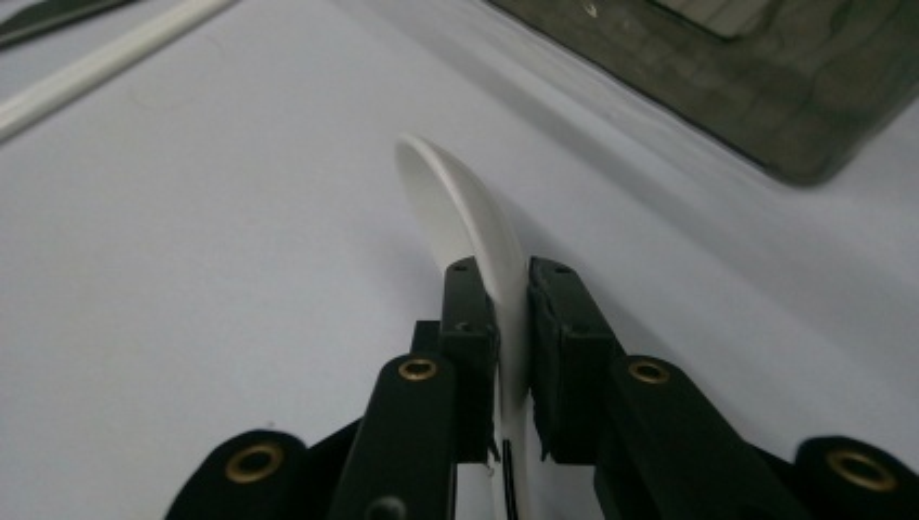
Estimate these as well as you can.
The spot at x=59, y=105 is 0 mm above the table.
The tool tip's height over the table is 18 mm.
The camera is 124 mm above the table.
